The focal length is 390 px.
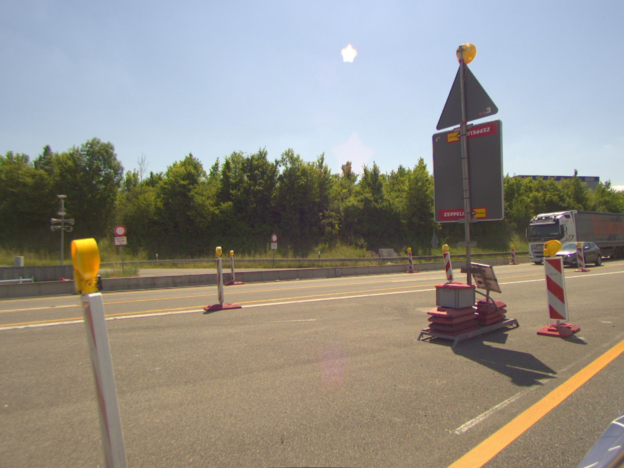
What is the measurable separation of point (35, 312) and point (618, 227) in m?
42.3

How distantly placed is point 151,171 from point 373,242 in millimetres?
29585

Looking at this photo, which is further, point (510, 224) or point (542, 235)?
point (510, 224)

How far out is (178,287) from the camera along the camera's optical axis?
16776 millimetres

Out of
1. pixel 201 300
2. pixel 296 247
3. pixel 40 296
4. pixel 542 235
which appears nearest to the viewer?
pixel 201 300

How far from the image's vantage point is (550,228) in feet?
102

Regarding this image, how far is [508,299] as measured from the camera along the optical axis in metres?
10.2

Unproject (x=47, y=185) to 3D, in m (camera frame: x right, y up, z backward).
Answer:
(-26.68, 4.72, -39.13)

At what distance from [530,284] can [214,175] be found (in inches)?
1832

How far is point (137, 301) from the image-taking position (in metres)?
11.7

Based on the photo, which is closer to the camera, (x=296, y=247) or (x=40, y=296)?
(x=40, y=296)

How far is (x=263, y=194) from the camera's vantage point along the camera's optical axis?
4287 centimetres

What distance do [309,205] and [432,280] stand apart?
2809cm

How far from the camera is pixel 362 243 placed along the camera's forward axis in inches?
1593

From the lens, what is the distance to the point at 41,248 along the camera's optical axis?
35.9 metres

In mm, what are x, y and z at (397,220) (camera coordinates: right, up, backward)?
(9760, 1440, -44161)

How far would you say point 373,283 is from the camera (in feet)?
51.7

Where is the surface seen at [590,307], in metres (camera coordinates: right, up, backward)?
(6.38, -1.61, -8.86)

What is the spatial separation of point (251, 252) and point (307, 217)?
8.35 metres

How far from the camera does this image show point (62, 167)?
39.6 m

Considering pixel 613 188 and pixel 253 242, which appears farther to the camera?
pixel 613 188

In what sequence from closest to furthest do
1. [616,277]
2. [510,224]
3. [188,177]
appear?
[616,277] < [188,177] < [510,224]

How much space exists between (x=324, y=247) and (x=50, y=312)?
30299 mm
